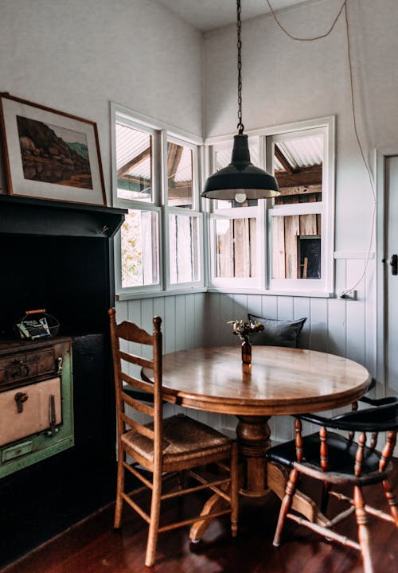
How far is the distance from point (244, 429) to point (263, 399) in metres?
0.56

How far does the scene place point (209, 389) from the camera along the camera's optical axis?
221 cm

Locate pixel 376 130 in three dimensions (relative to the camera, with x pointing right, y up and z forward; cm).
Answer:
(128, 112, 327)

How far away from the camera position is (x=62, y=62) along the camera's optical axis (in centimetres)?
277

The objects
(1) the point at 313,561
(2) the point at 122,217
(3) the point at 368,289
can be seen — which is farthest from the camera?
(3) the point at 368,289

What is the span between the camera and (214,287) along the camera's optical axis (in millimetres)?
4113

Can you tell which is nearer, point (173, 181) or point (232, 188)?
point (232, 188)

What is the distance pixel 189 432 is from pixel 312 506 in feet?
2.31

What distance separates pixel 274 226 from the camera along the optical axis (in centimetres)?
384

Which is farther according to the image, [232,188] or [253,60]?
[253,60]

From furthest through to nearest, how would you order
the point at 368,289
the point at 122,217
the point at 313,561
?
the point at 368,289
the point at 122,217
the point at 313,561

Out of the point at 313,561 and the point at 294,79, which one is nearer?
the point at 313,561

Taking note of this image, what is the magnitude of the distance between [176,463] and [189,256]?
2181 millimetres

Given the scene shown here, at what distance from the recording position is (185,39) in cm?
384

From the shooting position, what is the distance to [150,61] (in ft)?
11.4

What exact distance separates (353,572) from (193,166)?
321 cm

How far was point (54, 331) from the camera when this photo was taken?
2.73 m

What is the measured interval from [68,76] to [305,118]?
1.80 meters

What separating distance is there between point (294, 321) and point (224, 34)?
253 cm

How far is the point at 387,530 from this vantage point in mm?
2373

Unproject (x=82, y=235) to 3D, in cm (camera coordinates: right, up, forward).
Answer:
(-69, 30, 270)

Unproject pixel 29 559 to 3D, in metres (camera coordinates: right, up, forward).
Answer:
(-0.79, -1.28, 2.13)

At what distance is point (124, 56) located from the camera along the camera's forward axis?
127 inches
